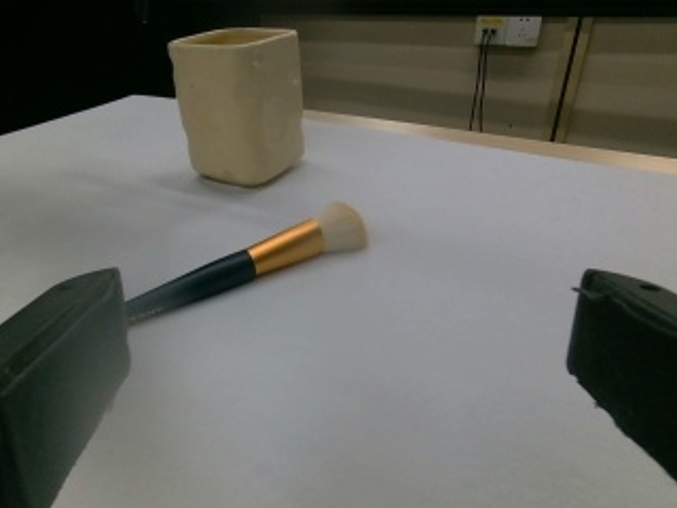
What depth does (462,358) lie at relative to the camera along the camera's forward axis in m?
0.211

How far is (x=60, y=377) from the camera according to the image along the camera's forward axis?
6.4cm

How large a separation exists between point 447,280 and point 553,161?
197 mm

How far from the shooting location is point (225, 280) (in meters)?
0.249

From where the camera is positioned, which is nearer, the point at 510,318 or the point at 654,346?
the point at 654,346

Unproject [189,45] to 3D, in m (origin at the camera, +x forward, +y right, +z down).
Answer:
(0.318, -0.106, -0.148)

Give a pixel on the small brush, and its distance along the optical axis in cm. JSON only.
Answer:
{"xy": [257, 261], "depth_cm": 25.7}

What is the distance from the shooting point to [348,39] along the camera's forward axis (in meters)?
1.555

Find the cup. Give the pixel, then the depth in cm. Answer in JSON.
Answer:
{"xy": [240, 102], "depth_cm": 32.5}

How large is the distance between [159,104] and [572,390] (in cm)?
58.7

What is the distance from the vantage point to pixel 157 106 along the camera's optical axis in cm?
59.6

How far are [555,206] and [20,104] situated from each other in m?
1.079

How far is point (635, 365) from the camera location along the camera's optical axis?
0.260 ft

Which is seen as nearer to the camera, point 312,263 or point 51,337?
point 51,337

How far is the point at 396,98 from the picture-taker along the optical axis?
1578mm

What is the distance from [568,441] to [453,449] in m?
0.042

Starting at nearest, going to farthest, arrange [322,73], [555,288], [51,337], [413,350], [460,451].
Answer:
[51,337], [460,451], [413,350], [555,288], [322,73]

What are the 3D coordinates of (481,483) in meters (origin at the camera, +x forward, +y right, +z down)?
(0.162, 0.049, 0.079)

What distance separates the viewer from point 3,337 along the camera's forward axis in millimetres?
61
